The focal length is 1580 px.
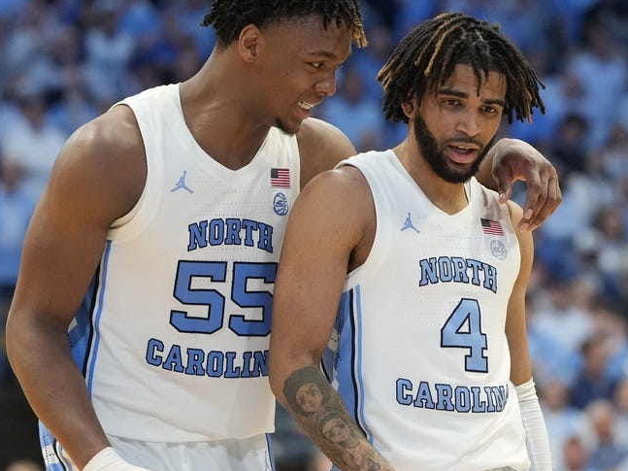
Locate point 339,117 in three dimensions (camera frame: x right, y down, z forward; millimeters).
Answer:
(250, -1160, 15662)

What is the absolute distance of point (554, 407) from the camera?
1246cm

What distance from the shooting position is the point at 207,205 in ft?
15.8

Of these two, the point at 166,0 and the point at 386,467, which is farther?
the point at 166,0

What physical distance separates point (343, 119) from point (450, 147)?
10870 millimetres

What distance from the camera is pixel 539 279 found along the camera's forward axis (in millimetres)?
14587

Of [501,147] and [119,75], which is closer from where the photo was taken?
[501,147]

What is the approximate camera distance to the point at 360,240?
15.4 ft

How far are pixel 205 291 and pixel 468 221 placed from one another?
0.84 metres

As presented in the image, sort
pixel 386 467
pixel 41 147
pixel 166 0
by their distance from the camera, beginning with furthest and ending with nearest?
1. pixel 166 0
2. pixel 41 147
3. pixel 386 467

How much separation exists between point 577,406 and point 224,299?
8841mm

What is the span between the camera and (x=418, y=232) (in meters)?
4.75

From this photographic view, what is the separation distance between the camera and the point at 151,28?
54.1 ft

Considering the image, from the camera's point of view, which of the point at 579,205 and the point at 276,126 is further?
the point at 579,205

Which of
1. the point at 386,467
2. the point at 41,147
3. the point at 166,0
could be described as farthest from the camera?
the point at 166,0

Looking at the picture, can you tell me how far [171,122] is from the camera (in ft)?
16.0

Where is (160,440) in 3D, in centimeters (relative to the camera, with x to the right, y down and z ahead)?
(-46, 61, 475)

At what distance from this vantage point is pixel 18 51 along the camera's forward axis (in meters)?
15.3

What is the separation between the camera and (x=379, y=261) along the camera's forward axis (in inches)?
184

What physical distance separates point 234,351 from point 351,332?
390 mm

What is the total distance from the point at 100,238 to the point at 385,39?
11966 mm

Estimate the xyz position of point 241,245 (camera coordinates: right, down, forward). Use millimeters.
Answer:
(-223, 30, 4859)

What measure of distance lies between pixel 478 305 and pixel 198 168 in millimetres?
944
